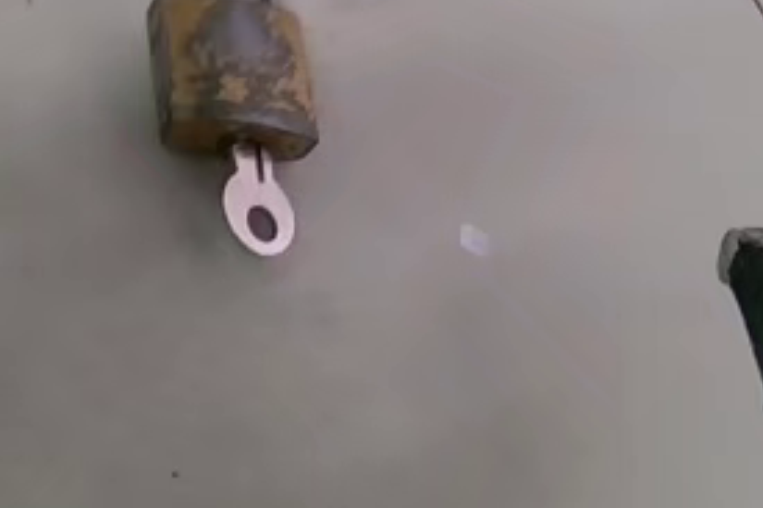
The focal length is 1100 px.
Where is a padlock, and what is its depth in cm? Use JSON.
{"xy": [226, 54], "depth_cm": 15.6}
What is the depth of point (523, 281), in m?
0.170
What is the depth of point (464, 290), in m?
0.167
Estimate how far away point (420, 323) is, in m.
0.161
